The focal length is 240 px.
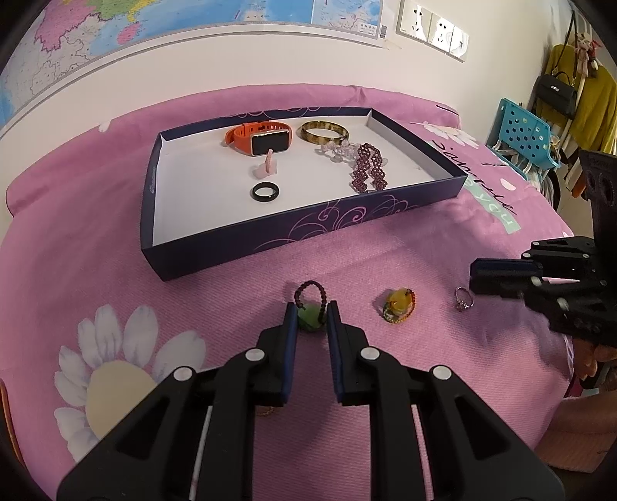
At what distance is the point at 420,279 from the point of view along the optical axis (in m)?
0.154

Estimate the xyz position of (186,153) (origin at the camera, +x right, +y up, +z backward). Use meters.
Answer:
(-0.140, 0.107, -0.225)

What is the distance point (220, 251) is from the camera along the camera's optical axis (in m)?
0.135

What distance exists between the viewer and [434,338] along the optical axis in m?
0.126

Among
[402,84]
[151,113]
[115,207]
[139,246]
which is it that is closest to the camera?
[139,246]

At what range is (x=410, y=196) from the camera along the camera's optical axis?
182 mm

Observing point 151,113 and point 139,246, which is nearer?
point 139,246

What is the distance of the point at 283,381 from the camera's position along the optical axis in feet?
0.230

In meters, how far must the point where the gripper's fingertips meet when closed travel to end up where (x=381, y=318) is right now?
0.043

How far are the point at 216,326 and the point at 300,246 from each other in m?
0.076

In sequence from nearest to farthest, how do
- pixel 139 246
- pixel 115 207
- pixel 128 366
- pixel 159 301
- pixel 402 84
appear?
1. pixel 128 366
2. pixel 159 301
3. pixel 139 246
4. pixel 115 207
5. pixel 402 84

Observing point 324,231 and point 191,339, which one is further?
point 324,231

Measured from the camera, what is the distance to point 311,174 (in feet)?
0.709

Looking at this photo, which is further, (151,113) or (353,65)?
(353,65)

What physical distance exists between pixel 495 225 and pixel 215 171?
30.7cm

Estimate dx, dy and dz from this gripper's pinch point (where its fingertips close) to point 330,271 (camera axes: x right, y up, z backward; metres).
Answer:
(0.013, 0.020, -0.020)

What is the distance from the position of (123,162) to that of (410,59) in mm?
551

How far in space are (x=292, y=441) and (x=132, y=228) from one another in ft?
0.620

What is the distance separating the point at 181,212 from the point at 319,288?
0.124m

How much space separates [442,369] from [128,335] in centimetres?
15.9

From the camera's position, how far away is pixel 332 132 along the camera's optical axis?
0.288m

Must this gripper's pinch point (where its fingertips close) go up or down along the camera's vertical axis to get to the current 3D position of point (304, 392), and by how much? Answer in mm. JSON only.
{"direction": "down", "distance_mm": 37}

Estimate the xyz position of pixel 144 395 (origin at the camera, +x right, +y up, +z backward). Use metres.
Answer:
(-0.088, -0.078, -0.084)

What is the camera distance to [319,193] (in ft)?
0.656

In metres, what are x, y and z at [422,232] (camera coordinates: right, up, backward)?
(0.095, 0.014, -0.185)

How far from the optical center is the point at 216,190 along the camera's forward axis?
189 millimetres

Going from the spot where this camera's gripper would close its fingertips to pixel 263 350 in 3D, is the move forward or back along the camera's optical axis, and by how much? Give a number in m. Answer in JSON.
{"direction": "back", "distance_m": 0.049}
